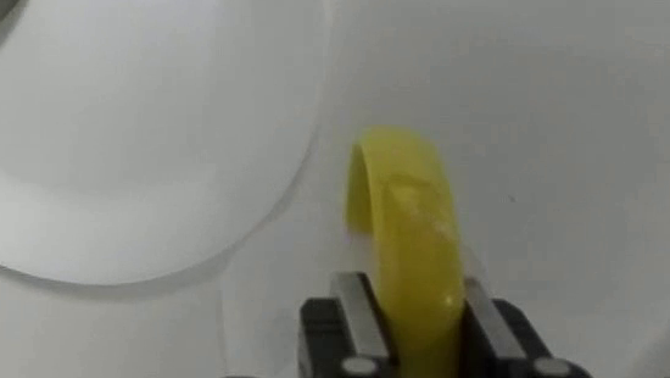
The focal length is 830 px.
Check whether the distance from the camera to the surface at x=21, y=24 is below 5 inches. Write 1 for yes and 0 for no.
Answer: 0
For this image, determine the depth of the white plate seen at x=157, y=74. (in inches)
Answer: About 10.6 inches
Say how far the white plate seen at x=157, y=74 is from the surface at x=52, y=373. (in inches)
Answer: About 5.9 inches
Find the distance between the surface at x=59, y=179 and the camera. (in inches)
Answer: About 11.5 inches
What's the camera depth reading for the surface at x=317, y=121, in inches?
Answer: About 10.9 inches
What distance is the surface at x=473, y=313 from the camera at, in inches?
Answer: About 6.0 inches
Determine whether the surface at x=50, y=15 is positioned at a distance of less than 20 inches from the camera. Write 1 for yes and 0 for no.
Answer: 1
